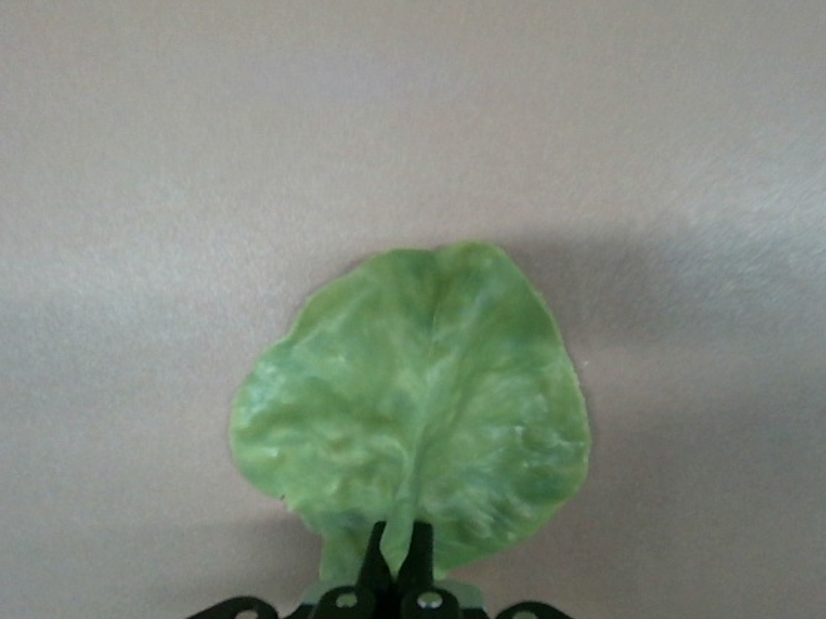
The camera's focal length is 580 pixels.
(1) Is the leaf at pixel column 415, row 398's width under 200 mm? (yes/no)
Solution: Yes.
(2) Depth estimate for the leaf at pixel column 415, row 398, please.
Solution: 15 cm.
